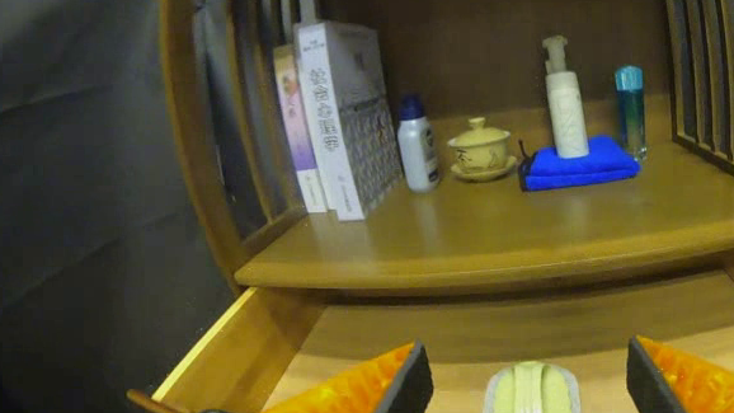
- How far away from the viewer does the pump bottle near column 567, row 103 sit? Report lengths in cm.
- It's 46.3 centimetres away.
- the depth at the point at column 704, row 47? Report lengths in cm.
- Around 33.0 centimetres.
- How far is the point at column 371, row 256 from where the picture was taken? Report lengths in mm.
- Around 384 millimetres.
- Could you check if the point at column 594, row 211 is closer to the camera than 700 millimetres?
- yep
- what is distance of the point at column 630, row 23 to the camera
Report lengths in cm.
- Close to 45.2 centimetres.
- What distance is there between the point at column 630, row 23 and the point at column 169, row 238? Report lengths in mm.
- It's about 1044 millimetres.
